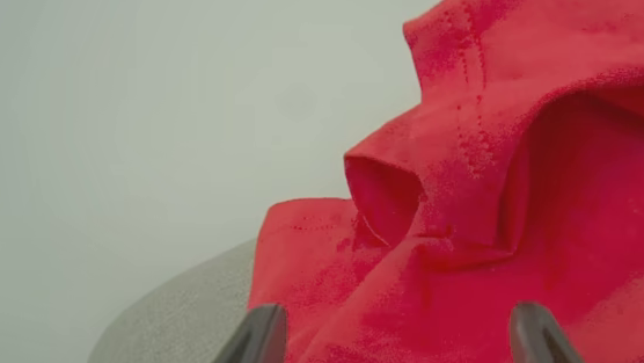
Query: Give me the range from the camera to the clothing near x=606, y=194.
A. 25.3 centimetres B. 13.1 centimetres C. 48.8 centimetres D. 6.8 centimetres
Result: B. 13.1 centimetres
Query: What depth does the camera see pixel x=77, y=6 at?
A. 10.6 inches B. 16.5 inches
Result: B. 16.5 inches
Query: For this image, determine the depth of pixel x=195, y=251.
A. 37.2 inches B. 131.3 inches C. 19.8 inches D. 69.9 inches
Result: C. 19.8 inches
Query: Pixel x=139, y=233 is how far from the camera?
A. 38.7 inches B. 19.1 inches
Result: B. 19.1 inches
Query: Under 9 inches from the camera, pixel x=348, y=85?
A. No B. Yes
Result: A. No
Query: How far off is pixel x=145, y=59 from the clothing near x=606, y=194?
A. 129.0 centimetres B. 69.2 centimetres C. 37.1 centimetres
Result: C. 37.1 centimetres
